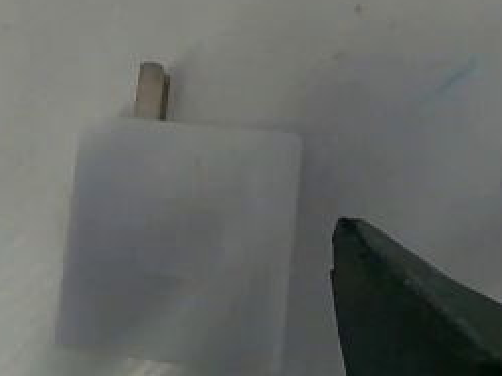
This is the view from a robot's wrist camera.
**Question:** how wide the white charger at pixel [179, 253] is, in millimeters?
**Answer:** approximately 61 millimeters

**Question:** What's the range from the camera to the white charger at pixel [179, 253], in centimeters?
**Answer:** approximately 21 centimeters

